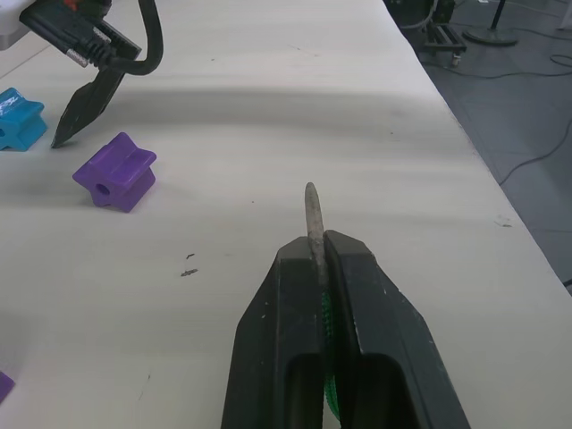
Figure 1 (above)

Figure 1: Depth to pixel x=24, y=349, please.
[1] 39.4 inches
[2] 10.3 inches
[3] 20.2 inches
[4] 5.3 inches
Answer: 4
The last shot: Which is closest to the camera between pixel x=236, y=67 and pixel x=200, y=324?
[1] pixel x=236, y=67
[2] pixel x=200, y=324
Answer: 2
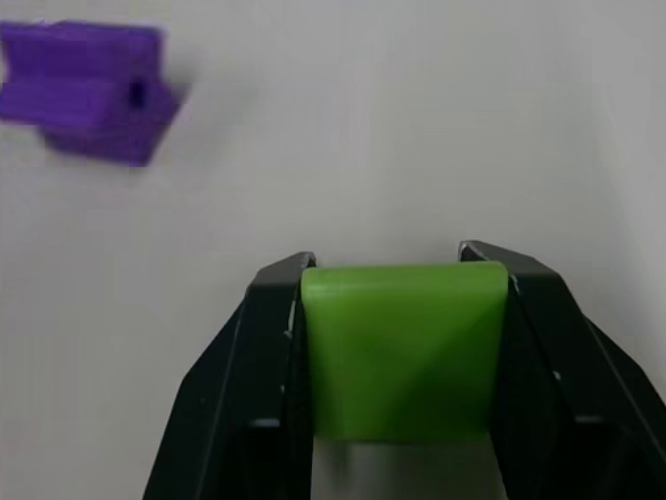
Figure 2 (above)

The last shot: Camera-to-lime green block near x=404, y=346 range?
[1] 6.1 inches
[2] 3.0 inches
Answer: 2
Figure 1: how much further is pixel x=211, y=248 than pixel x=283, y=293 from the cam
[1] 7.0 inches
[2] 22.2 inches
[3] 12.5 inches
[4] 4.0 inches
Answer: 4
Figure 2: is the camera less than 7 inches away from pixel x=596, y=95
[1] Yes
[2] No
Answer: 1
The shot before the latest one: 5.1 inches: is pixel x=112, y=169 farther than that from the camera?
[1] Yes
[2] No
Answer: 1
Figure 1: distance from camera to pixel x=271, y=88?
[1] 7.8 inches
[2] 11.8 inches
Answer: 2
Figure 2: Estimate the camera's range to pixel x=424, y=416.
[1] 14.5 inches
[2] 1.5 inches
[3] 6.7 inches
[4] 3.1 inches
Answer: 4
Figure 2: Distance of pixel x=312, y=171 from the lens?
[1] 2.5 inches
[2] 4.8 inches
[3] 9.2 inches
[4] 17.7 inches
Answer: 2
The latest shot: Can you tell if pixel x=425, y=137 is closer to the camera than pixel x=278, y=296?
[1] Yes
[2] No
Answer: 2
